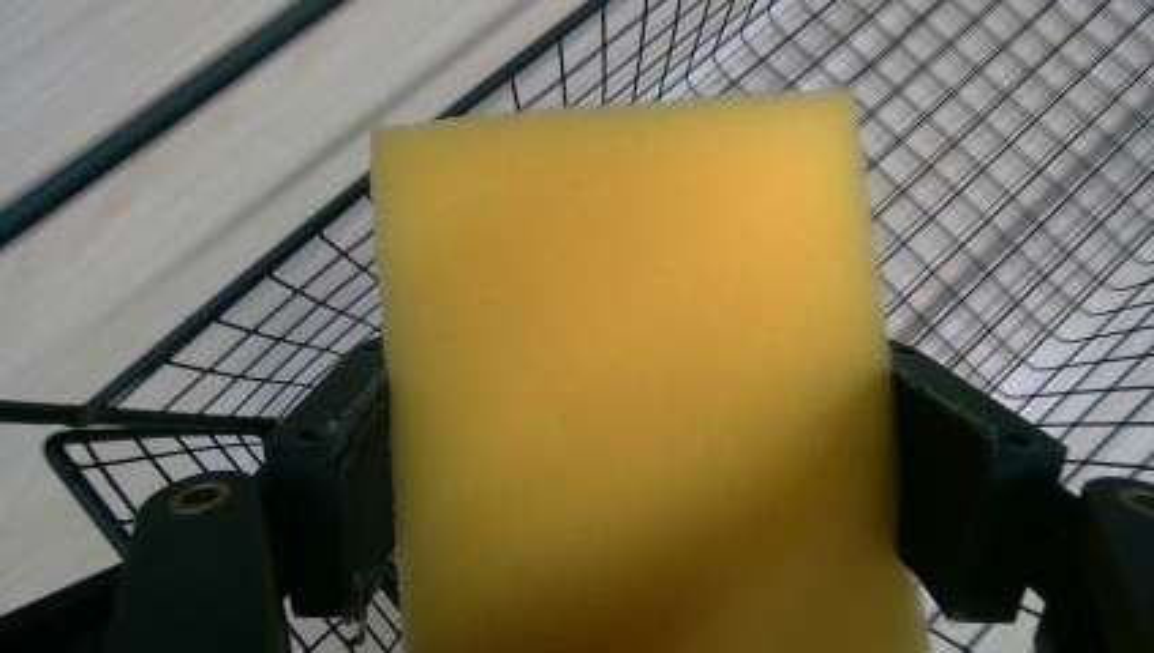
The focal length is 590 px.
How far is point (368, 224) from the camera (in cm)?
19.3
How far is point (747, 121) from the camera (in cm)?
7.4
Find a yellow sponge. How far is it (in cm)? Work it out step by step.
Position in the image: (632, 379)
Endpoints: (394, 406), (888, 370)
Span in the image = sqrt((888 - 394)^2 + (406 - 370)^2) = 495 px
Real span ≈ 6.3 cm
Depth = focal length * real span / span in the image = 590 * 6.3 / 495 = 7.5 cm
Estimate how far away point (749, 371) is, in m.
0.073
